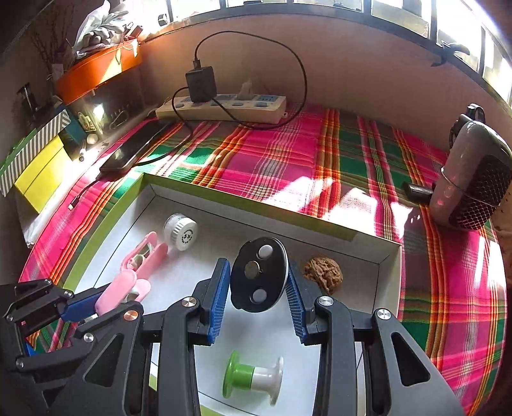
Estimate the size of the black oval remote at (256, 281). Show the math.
Real size ≈ 4.6 cm
Edge pixels: (249, 312), (268, 237)
Apparent size = √((268 - 249)² + (312 - 237)²) = 77 px
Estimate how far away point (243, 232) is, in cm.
16.6
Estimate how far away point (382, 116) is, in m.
0.296
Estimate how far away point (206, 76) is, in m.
0.279
